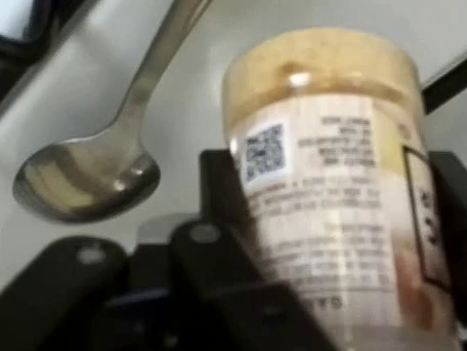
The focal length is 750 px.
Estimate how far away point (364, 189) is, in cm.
13.9
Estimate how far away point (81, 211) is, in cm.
23.6
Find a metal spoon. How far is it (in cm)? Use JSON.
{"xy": [86, 177], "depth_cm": 22.6}
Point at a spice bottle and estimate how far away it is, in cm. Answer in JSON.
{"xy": [319, 89], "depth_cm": 15.2}
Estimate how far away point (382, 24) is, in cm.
20.1
